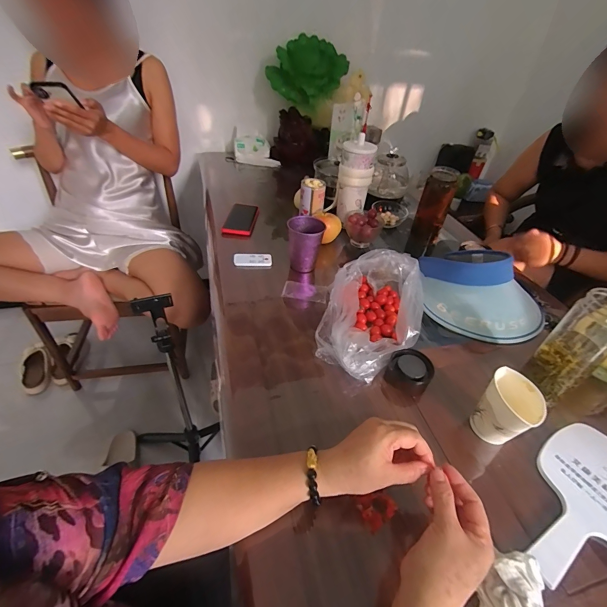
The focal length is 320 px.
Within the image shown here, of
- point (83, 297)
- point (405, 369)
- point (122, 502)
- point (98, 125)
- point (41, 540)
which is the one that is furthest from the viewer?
point (83, 297)

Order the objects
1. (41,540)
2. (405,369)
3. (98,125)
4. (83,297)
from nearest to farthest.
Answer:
(41,540), (405,369), (98,125), (83,297)

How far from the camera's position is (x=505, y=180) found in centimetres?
114.9

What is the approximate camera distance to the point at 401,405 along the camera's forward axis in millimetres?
536

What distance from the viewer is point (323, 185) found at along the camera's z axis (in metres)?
0.849

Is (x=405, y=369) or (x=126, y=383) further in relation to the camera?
(x=126, y=383)

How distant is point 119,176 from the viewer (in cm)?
101.3

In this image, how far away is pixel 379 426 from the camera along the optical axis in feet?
1.137

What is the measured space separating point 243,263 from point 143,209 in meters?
0.557

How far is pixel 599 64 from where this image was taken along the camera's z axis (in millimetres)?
781

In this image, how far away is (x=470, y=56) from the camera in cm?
138.2

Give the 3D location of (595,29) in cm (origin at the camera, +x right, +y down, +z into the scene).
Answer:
(113.5, -106.5, 125.8)

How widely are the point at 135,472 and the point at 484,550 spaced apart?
35.0 centimetres

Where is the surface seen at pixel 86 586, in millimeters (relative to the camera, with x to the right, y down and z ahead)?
(-187, 244, 279)

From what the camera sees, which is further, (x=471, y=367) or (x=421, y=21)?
(x=421, y=21)

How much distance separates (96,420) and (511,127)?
91.05 inches

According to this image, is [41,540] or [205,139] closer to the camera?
[41,540]

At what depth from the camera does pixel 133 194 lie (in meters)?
1.048

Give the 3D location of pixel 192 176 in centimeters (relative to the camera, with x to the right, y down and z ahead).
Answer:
(-47.0, -53.8, 137.6)

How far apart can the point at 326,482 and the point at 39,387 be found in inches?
54.50

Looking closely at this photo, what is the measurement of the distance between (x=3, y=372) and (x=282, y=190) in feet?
4.331

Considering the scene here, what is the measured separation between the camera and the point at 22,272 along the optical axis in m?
0.961

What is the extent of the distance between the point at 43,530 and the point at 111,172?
1.015 meters
